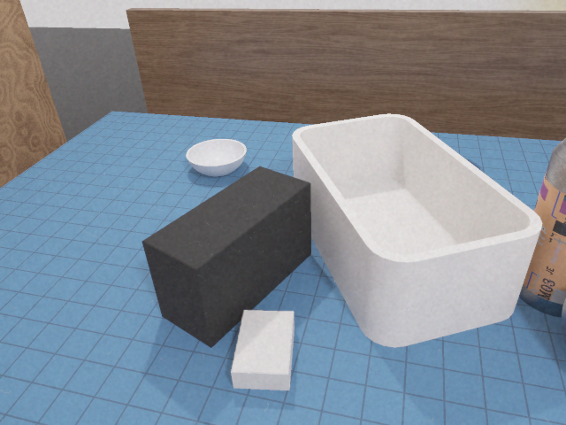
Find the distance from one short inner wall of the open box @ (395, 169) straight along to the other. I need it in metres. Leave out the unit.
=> 0.233
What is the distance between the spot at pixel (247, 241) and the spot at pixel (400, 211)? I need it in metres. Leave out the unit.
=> 0.218
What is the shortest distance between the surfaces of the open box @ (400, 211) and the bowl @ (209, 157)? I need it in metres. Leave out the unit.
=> 0.092
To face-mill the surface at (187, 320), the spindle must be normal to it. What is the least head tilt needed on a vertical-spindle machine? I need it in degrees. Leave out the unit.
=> 90
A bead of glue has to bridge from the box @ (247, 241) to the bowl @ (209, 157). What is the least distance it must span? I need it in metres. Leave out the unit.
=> 0.126
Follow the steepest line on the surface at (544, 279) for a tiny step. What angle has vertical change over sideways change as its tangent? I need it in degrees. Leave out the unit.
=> 90
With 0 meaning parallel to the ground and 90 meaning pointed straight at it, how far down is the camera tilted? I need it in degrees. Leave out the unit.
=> 34
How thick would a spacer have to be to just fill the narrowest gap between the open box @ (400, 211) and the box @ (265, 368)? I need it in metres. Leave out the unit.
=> 0.053
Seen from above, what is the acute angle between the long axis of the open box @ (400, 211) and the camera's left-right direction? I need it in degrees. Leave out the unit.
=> 75
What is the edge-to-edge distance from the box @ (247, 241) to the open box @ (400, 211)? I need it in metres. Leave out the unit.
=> 0.009
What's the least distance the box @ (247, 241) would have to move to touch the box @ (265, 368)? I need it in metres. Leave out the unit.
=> 0.007
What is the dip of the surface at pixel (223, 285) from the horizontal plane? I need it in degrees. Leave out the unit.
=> 90
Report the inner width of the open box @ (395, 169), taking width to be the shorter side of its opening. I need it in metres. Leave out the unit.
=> 0.126
